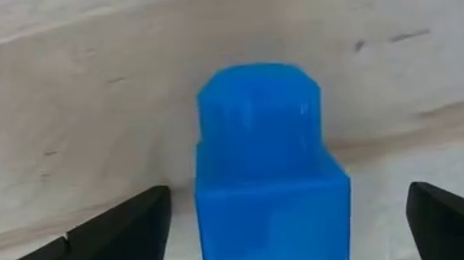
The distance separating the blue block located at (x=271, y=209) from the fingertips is 1.0 in.
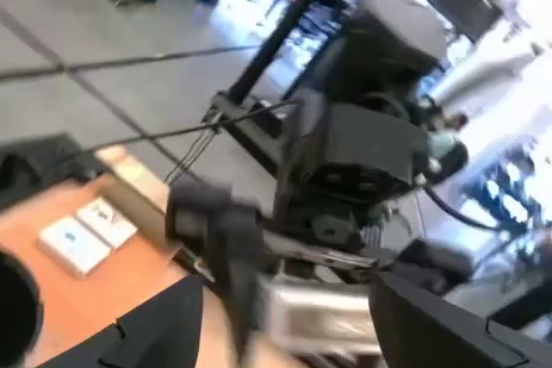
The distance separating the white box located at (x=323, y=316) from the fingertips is 3.5 in.
